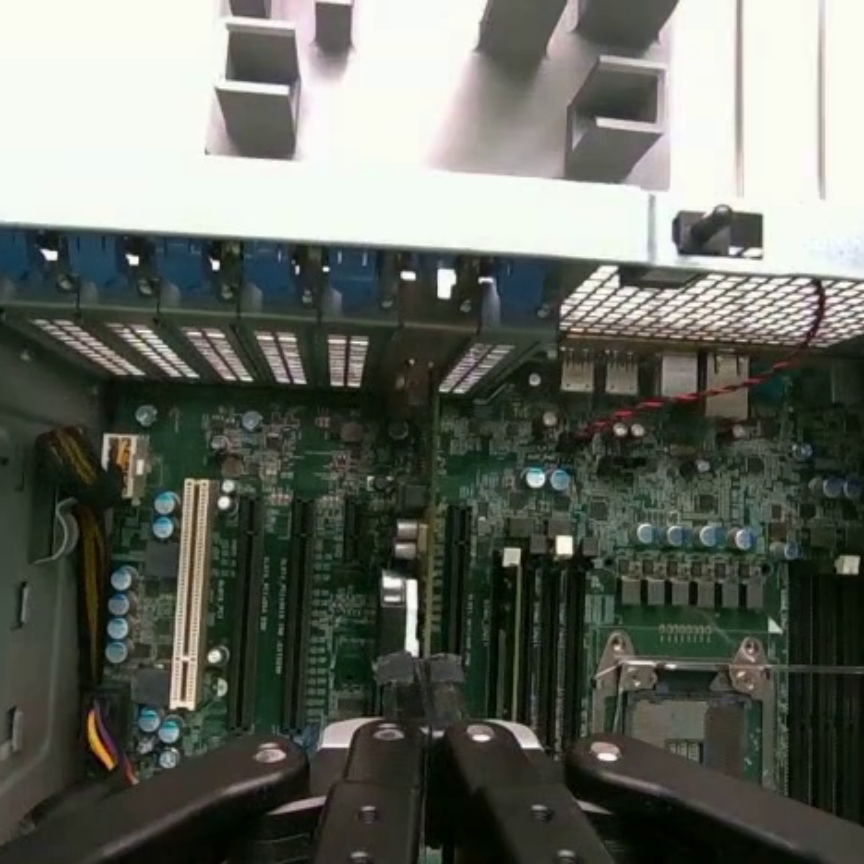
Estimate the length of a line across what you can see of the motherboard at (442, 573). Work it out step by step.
True span ≈ 28.8 cm
Edge pixels: (113, 564), (825, 584)
Apparent span = √((825 − 113)² + (584 − 564)²) = 712 px
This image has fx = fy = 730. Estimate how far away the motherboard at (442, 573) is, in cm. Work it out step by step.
Depth = focal length × true span / apparent span = 730 × 28.8 / 712 = 29.5 cm
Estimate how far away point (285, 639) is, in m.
0.284
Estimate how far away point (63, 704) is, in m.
0.262
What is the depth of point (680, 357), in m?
0.276
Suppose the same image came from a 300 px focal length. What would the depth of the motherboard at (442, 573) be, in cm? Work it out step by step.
Depth = focal length × true span / apparent span = 300 × 28.8 / 712 = 12.1 cm
